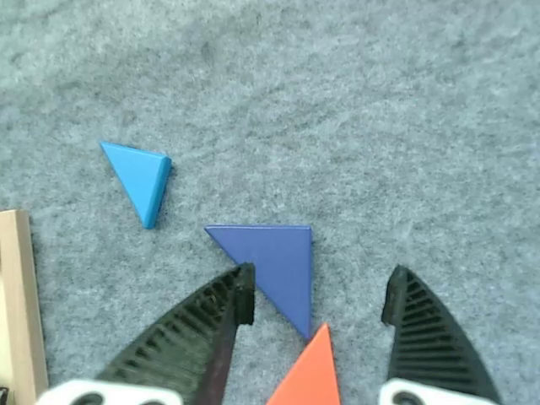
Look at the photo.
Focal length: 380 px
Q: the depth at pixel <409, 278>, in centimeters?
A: 11.8 cm from the camera.
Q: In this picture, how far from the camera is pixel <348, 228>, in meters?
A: Depth: 0.169 m.
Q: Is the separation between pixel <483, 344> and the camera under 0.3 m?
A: Yep
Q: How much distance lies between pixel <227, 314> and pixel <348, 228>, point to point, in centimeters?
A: roughly 8.2 cm
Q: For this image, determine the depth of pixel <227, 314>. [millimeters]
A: The depth is 103 mm.
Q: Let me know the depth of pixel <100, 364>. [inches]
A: It's about 6.8 in away.
